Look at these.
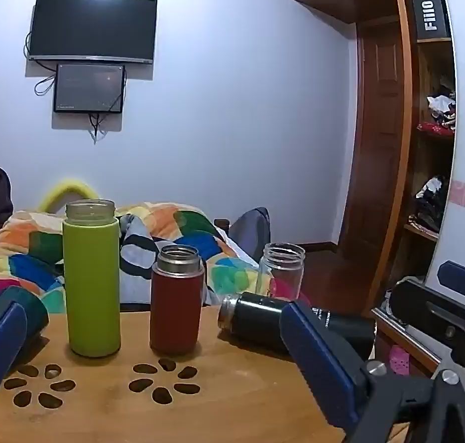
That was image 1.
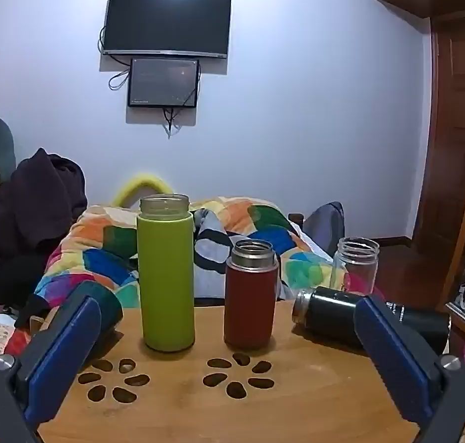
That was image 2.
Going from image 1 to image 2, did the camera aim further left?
Yes.

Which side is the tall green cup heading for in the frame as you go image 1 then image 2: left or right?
Right.

